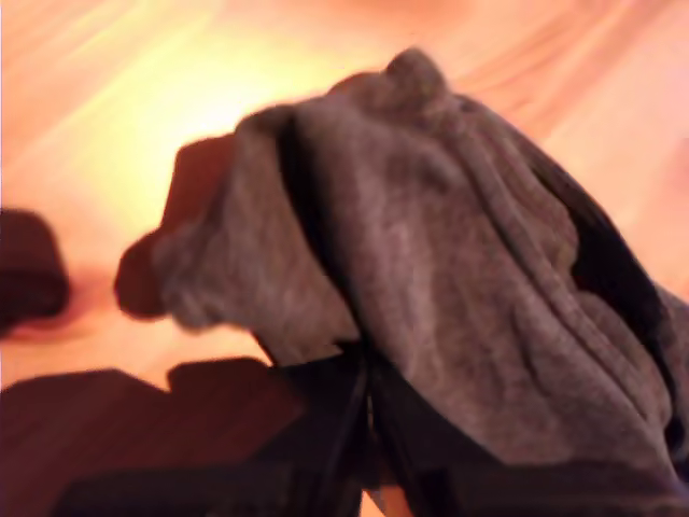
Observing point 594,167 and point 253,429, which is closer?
point 253,429

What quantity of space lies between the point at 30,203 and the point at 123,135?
0.03 m

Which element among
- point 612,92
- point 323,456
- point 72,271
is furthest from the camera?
point 612,92

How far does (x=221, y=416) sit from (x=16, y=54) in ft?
0.32

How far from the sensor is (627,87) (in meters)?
0.18

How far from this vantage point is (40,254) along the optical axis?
11.2 centimetres

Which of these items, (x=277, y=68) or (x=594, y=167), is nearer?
(x=277, y=68)

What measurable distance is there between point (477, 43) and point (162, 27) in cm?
9.4

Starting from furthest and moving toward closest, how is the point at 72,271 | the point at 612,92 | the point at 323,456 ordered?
the point at 612,92 > the point at 72,271 > the point at 323,456

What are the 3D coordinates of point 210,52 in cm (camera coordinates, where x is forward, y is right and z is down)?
(12.3, -3.7, -5.5)

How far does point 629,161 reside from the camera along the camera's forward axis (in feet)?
0.62

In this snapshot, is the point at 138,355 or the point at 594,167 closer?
the point at 138,355

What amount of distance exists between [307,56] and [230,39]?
0.81 inches

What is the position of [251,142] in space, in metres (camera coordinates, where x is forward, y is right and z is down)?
(0.104, -0.023, -0.027)

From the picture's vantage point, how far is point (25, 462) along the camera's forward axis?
0.11 m

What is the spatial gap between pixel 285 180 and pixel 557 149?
0.363 feet

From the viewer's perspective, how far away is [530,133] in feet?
0.55

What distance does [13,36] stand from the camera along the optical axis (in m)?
0.11

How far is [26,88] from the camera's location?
4.25 inches

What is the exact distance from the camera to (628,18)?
181 millimetres

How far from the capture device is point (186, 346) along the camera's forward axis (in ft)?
0.42

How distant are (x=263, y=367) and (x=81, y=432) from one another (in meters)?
0.04

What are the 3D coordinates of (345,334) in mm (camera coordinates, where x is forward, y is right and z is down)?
(119, -3, 16)
